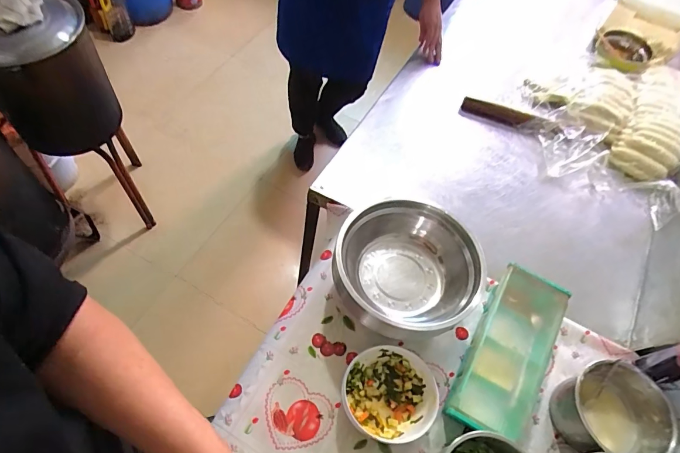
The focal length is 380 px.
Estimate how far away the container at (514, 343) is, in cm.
63.5
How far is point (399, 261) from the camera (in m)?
0.58
